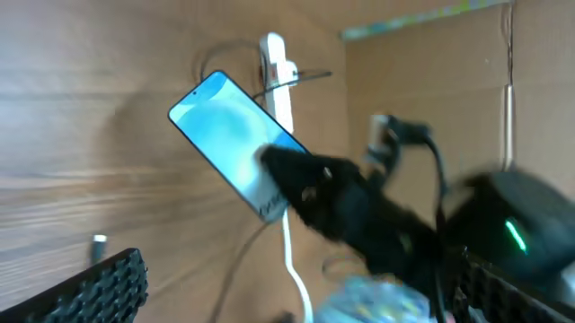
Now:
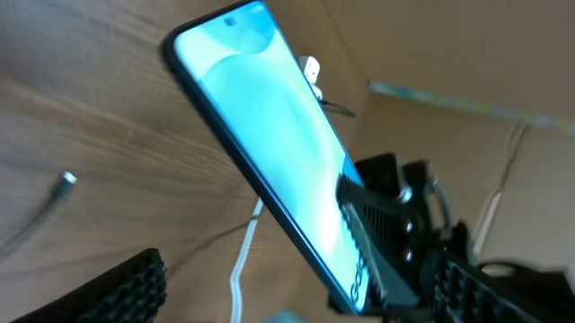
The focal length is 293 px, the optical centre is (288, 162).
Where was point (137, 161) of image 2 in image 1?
[151, 200]
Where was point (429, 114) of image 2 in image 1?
[410, 38]
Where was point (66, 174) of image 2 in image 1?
[96, 237]
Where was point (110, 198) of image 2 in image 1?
[143, 241]
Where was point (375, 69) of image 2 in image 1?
[339, 18]
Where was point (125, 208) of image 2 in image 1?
[160, 244]
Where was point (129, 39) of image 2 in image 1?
[94, 97]
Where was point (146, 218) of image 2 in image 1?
[183, 245]
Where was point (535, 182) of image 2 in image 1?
[544, 57]
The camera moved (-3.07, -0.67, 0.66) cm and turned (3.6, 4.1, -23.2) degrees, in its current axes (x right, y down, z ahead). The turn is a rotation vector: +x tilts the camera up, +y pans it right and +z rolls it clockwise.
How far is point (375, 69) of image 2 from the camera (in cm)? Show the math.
Match in image 1: (339, 18)
Lens distortion: small
Without the rotation = (339, 18) rotated by (-3.6, -4.1, 23.2) degrees = (364, 68)
Parallax in x = 364 - 375 = -11 px
Pixels from centre = 364 - 288 = 76 px
Depth = (focal length * move right - pixels from centre * move ahead) / parallax = (293 * (-3.07) - 76 * 0.66) / (-11) = (-899.51 - 50.16) / (-11) = -949.67 / (-11) = 86.3 cm
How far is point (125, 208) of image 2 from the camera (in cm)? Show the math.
Match in image 1: (160, 244)
Lens distortion: small
Without the rotation = (160, 244) rotated by (-3.6, -4.1, 23.2) degrees = (105, 202)
Parallax in x = 105 - 125 = -20 px
Pixels from centre = 105 - 288 = -183 px
Depth = (focal length * move right - pixels from centre * move ahead) / parallax = (293 * (-3.07) - (-183) * 0.66) / (-20) = (-899.51 - (-120.78)) / (-20) = -778.73 / (-20) = 38.9 cm
